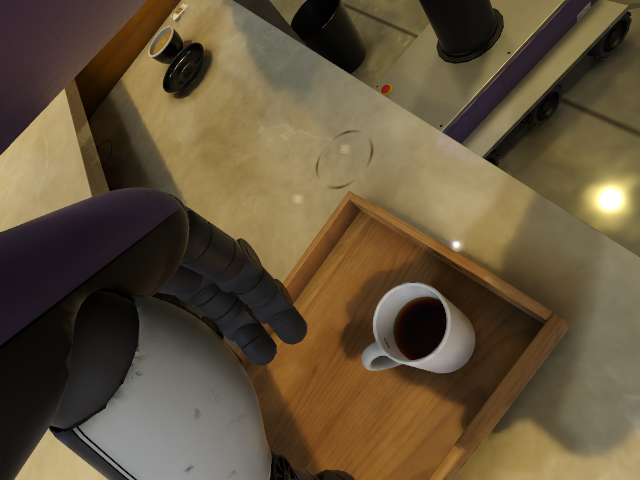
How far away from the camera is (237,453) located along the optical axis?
133 mm

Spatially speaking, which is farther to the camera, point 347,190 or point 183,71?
point 183,71

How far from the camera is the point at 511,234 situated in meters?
0.48

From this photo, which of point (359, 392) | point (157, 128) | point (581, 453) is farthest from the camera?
point (157, 128)

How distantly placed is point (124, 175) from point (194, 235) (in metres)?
1.01

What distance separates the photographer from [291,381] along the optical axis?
0.56 meters

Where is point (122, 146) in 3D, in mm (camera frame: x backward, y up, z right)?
(-1180, 267, -564)

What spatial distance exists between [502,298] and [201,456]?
15.83 inches

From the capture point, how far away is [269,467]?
0.485 feet

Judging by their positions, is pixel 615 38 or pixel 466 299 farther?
pixel 615 38

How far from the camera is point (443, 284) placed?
0.49 meters

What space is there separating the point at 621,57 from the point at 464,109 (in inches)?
21.77

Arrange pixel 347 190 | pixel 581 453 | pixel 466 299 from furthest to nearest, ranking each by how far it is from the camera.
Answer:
pixel 347 190, pixel 466 299, pixel 581 453

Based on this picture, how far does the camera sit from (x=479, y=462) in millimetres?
415

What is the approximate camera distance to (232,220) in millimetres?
777

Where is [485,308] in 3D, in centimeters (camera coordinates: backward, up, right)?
(-45.7, -7.6, 18.3)

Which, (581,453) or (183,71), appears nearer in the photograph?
(581,453)

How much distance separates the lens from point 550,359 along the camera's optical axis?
0.41 metres

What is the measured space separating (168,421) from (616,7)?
1.56 meters

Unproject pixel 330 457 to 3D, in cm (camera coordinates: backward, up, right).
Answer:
(-49.4, -26.0, 1.3)

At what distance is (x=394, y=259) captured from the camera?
1.781 feet

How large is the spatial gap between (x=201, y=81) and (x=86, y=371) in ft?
3.51

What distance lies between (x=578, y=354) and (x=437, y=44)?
122.6 centimetres
